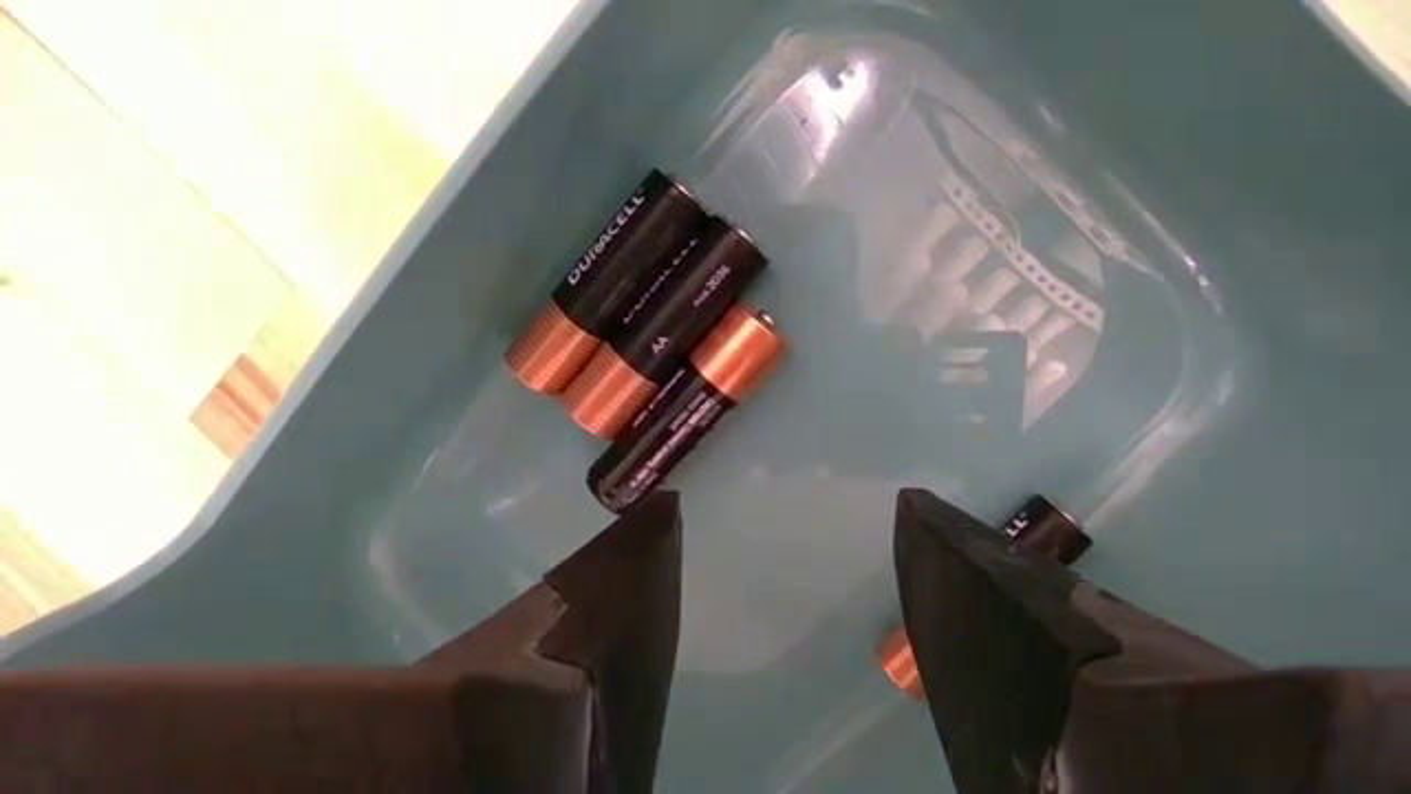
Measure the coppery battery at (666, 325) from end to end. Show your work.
Real size ~ 4.9 cm
Opposite edges: (583, 424), (743, 234)
Size in the image = sqrt((743 - 583)**2 + (424 - 234)**2) = 248 px
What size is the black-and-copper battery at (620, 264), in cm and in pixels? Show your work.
Real size ~ 5.0 cm
Opposite edges: (522, 382), (685, 188)
Size in the image = sqrt((685 - 522)**2 + (382 - 188)**2) = 253 px
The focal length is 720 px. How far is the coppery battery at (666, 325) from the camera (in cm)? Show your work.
Depth = focal length * real size / size in the image = 720 * 4.9 / 248 = 14.2 cm
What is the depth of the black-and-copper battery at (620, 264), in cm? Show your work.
Depth = focal length * real size / size in the image = 720 * 5.0 / 253 = 14.2 cm
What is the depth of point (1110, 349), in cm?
14.3
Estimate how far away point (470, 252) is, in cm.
11.8
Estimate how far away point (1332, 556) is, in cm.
14.5
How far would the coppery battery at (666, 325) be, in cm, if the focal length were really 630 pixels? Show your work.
Depth = focal length * real size / size in the image = 630 * 4.9 / 248 = 12.4 cm
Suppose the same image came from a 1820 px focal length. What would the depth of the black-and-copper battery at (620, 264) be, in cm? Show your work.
Depth = focal length * real size / size in the image = 1820 * 5.0 / 253 = 36.0 cm
